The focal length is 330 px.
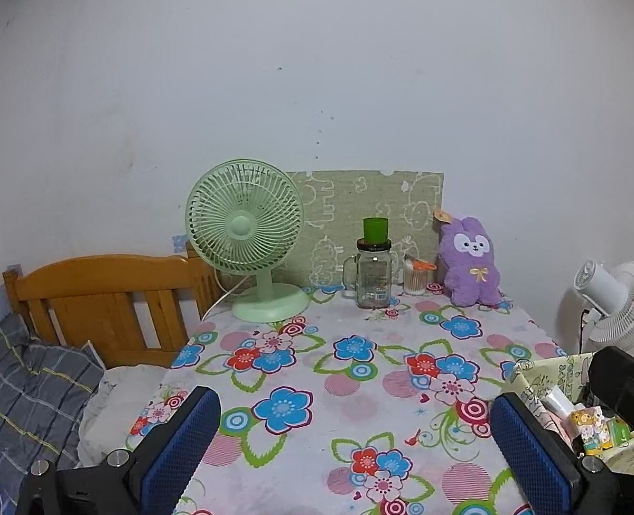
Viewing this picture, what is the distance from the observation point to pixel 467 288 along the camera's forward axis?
650mm

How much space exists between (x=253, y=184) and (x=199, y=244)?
0.506 feet

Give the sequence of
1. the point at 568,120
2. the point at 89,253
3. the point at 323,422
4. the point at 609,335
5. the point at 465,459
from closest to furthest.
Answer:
the point at 465,459 < the point at 323,422 < the point at 609,335 < the point at 568,120 < the point at 89,253

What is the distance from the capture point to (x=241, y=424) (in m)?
0.377

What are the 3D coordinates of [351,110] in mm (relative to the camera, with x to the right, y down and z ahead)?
(70, -343, 700)

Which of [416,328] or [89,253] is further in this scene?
[89,253]

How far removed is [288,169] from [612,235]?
3.326 feet

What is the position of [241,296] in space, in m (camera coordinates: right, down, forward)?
(-0.174, 0.086, 0.730)

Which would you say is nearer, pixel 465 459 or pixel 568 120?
pixel 465 459

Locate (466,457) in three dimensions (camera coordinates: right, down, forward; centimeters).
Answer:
(16.7, 22.5, 29.0)

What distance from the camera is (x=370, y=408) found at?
1.293 ft

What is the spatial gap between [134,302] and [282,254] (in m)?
0.548

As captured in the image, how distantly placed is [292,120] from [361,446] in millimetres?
668

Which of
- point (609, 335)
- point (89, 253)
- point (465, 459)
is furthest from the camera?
point (89, 253)

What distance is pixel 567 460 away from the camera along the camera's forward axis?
0.177 feet

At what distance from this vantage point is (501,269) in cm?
78.8

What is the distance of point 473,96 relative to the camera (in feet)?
2.189

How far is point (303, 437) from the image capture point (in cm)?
35.3

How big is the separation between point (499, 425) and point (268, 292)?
63.4 centimetres

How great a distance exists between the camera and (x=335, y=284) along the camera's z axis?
817 millimetres

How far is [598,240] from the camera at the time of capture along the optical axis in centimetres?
73.7

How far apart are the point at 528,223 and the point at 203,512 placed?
93.1 cm

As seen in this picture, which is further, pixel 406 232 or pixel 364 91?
pixel 406 232
